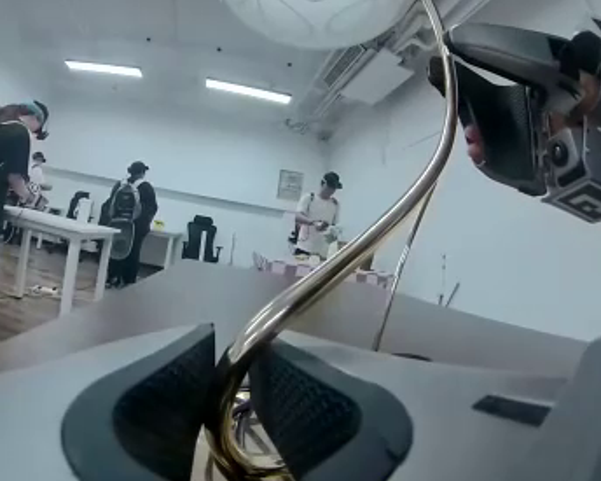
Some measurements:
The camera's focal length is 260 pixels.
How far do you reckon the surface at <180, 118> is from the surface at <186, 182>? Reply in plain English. The vector from the surface at <180, 118> to the surface at <186, 182> has a length of 121 cm.
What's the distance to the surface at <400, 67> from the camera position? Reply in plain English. Relative to the camera, the surface at <400, 67> sits at a depth of 247 cm.
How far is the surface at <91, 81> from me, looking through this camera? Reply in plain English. The depth at the surface at <91, 81> is 315 cm.
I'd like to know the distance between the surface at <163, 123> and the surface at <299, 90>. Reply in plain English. The real-world distance between the surface at <163, 123> and the surface at <299, 90> is approximately 247 cm.
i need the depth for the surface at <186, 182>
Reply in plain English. The range from the camera to the surface at <186, 182> is 415 cm.
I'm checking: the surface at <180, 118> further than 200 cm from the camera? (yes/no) Yes.
